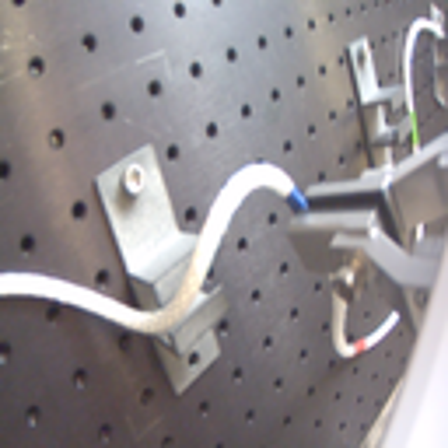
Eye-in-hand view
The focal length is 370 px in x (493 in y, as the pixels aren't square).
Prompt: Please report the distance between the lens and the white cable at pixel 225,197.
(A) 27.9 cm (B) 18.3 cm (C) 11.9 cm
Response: C

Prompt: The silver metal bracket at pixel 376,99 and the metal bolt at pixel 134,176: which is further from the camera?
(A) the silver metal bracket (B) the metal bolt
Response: A

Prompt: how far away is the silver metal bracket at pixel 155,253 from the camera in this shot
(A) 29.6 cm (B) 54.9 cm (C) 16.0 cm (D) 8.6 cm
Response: C

